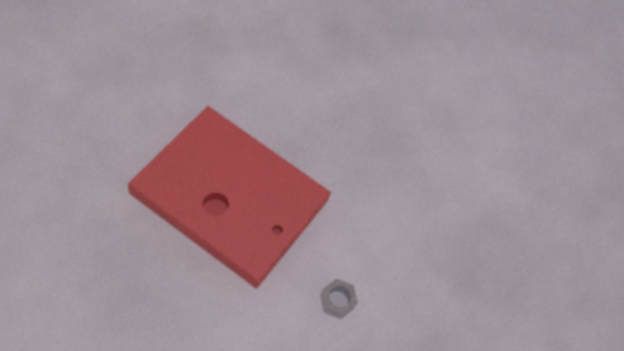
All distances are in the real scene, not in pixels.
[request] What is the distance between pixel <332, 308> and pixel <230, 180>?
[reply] 67 millimetres
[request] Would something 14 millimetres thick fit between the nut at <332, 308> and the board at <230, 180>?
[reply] yes
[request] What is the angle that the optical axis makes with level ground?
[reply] 60 degrees
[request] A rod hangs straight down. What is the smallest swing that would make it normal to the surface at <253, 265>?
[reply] 1 degree
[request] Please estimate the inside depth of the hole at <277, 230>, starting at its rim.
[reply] 4 millimetres
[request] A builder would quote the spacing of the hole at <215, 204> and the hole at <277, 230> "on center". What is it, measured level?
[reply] 27 millimetres
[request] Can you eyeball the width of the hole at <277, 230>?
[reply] 4 millimetres
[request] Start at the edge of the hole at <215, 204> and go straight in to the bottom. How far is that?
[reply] 6 millimetres
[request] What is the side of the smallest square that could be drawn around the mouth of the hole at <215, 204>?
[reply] 11 millimetres
